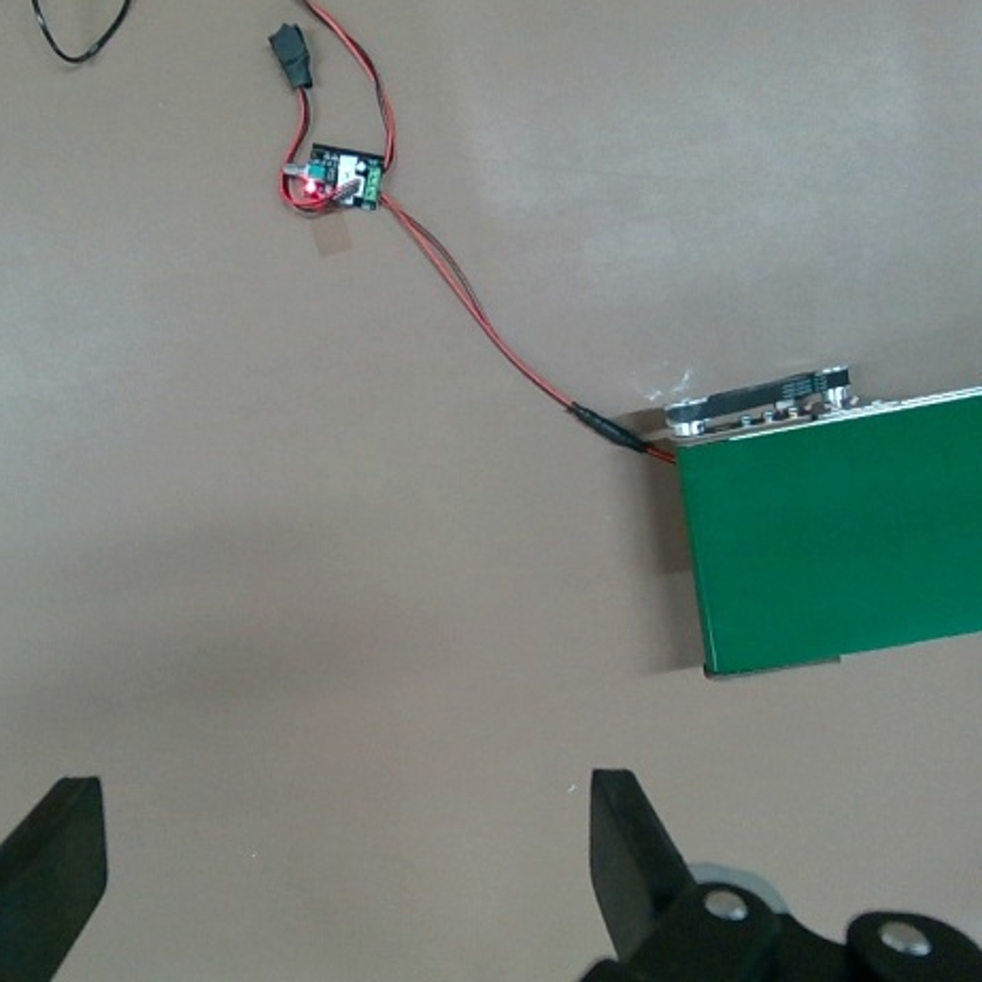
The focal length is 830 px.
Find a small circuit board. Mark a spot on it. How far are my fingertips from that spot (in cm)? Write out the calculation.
Where the fingertips would meet: pixel (352, 792), depth ~ 16.4 cm
Small circuit board: pixel (334, 168), depth ~ 53.9 cm
Ahead = object depth - fingertip depth = 53.9 - 16.4 = 37.5 cm
Right of the fingertips ~ -3.5 cm
Down from the fingertips ~ -26.7 cm
Distance = sqrt(ahead**2 + right**2 + down**2) = sqrt(37.5**2 + (-3.5)**2 + (-26.7)**2) = 46.2 cm
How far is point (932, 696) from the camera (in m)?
0.586
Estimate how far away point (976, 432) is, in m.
0.486
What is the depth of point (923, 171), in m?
0.529
